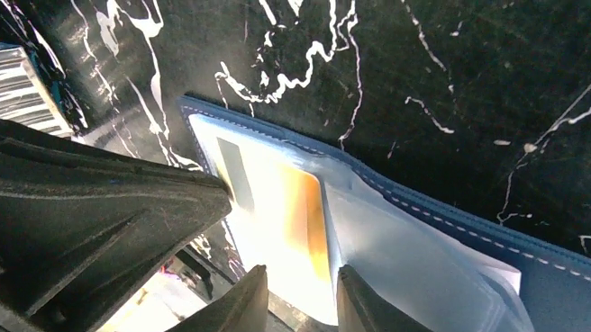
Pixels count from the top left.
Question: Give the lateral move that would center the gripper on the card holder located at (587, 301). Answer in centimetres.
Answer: Right by 6.9cm

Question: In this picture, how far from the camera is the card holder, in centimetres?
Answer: Approximately 9.2cm

